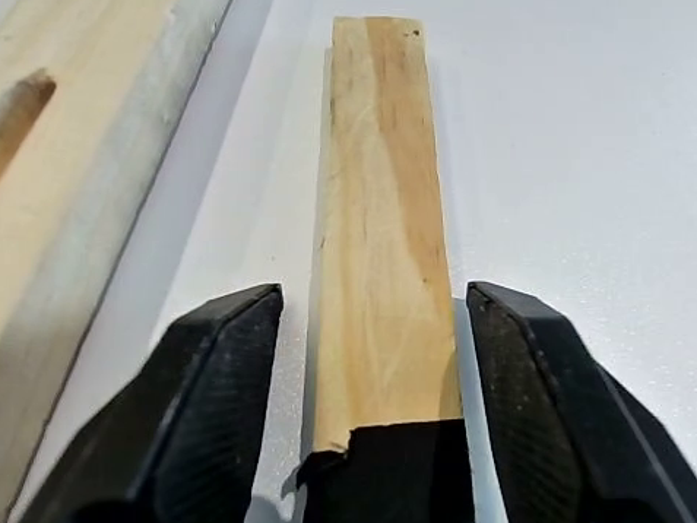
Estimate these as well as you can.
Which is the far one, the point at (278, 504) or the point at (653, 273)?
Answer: the point at (653, 273)
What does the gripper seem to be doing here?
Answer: It seems to be lining up to grasp a strip of wood lying on a white surface.
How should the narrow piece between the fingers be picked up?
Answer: Center the fingers on its long sides and close them evenly so it doesn't twist.
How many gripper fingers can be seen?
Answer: Two fingers
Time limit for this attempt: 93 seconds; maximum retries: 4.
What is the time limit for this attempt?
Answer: The time limit for this attempt is 93 seconds.
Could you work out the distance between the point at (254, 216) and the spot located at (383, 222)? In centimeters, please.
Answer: 4.1 cm
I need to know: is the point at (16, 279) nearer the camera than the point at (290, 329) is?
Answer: yes
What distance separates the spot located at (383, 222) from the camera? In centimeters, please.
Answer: 10.2 cm
